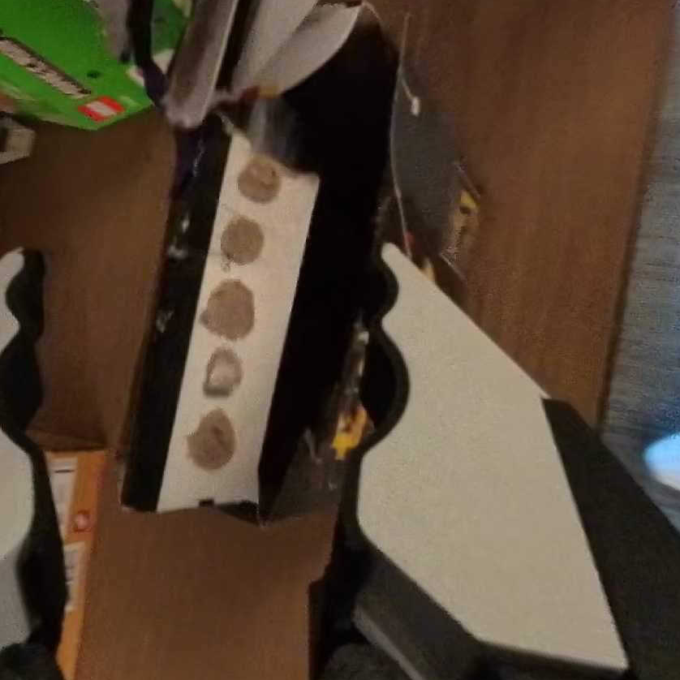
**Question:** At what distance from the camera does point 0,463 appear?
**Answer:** In camera coordinates, point 0,463 has a depth of 7.4 centimeters.

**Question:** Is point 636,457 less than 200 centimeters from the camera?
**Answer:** Yes.

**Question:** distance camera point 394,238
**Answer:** Point 394,238 is at a depth of 16.8 centimeters.

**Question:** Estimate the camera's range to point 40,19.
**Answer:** The estimated depth of point 40,19 from the camera is 25.6 centimeters.

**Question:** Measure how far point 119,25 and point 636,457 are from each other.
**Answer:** A string stretched from point 119,25 to point 636,457 would measure 139.3 centimeters.

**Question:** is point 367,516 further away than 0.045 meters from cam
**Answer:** Yes.

